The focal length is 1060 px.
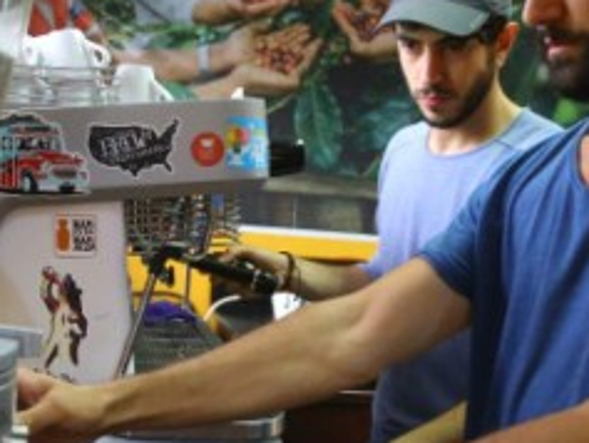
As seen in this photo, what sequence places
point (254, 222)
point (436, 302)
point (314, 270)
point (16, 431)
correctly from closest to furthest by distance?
1. point (16, 431)
2. point (436, 302)
3. point (314, 270)
4. point (254, 222)

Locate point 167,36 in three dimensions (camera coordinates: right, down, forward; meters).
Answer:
(-0.53, -0.78, 4.45)

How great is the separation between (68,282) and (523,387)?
0.54m

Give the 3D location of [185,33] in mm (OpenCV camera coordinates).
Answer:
(-462, -788, 4465)

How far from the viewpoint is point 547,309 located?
1193mm

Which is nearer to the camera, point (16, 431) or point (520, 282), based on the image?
point (16, 431)

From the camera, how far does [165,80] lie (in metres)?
4.46

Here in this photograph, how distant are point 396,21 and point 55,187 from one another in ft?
3.67

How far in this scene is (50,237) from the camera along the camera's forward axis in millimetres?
1234

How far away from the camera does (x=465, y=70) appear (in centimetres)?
215

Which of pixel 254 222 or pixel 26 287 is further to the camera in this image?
pixel 254 222

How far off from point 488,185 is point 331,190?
10.4 feet

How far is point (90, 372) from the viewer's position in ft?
4.09

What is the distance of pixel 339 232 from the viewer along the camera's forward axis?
4544 mm

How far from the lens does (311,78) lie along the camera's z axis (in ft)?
15.0

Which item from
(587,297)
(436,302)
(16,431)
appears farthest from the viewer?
(436,302)

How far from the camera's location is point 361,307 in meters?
1.38

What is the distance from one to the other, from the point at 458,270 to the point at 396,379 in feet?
2.47

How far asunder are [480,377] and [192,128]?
47 centimetres

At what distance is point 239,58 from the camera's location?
4.52 meters

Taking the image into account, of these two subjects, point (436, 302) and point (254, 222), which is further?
point (254, 222)

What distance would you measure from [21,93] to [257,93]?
130 inches

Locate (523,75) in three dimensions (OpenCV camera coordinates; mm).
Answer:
(999, -635, 4691)
